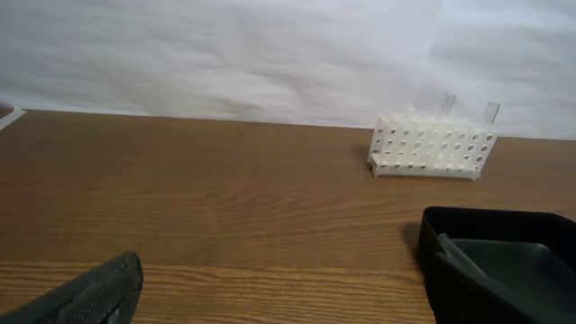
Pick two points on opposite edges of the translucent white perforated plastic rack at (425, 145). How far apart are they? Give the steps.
Actual span ≈ 18.5 cm
Edge pixels: (372, 137), (494, 141)
Span in the image = √((494 − 372)² + (141 − 137)²) = 122 px
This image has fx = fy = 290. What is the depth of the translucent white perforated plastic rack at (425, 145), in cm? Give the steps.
Distance from the camera = focal length × actual span / span in the image = 290 × 18.5 / 122 = 44.0 cm
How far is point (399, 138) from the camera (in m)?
0.448
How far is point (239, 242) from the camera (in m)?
0.333
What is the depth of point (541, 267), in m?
0.327
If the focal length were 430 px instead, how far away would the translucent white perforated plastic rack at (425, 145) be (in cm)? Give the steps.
Distance from the camera = focal length × actual span / span in the image = 430 × 18.5 / 122 = 65.2 cm
